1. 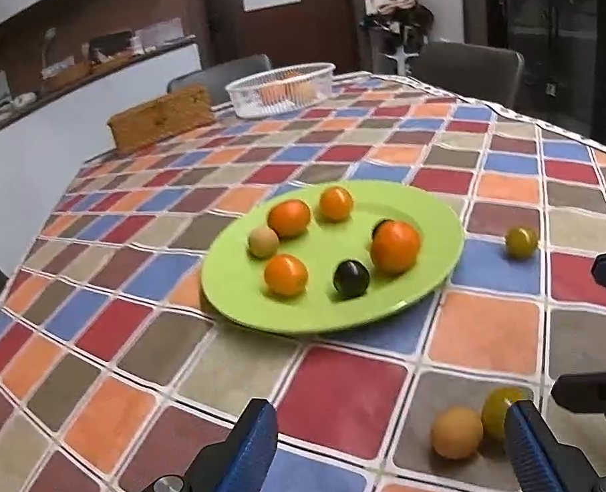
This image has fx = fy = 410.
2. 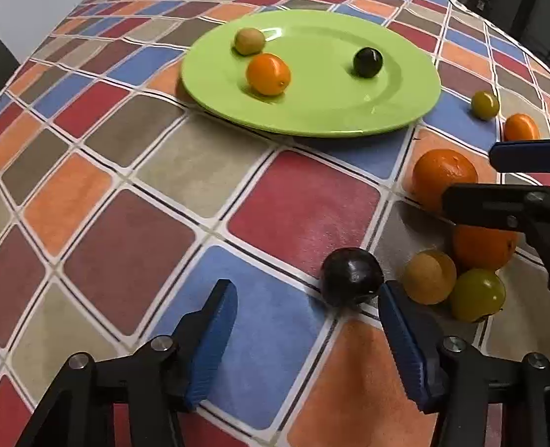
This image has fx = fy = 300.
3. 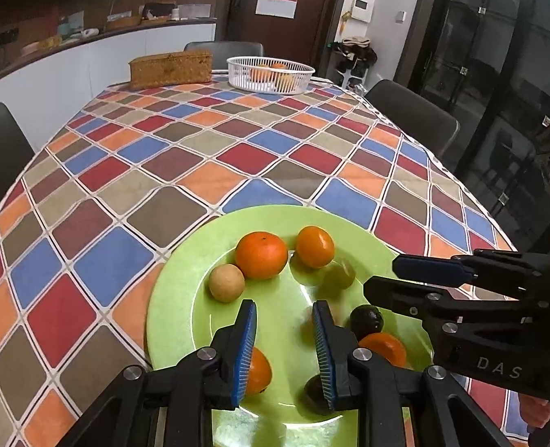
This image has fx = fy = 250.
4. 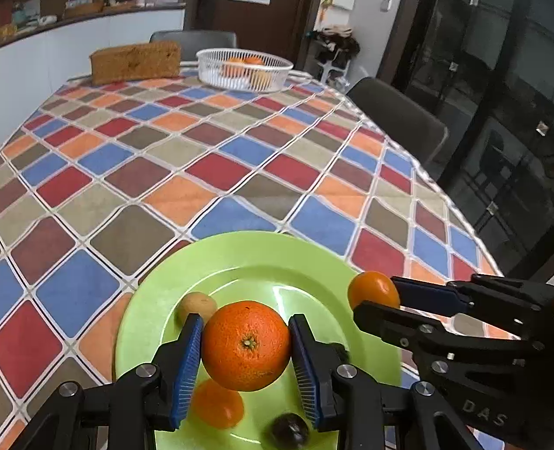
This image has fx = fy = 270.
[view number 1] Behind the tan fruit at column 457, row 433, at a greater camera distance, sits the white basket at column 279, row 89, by 0.674 meters.
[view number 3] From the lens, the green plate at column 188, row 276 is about 0.181 meters away.
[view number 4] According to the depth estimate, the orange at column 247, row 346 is 0.092 meters from the camera.
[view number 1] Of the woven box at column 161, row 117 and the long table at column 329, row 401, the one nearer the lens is the long table.
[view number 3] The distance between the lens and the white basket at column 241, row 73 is 0.598 meters.
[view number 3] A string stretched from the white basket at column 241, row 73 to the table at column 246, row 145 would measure 0.372 meters.
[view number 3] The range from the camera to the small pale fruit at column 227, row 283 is 0.172 meters.
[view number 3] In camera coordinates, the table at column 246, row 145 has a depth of 0.373 meters.
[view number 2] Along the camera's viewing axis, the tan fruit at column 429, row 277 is 0.121 meters out.
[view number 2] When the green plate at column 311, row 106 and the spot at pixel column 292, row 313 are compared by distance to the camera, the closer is the spot at pixel column 292, row 313.
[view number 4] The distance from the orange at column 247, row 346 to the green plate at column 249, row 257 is 0.144 meters.
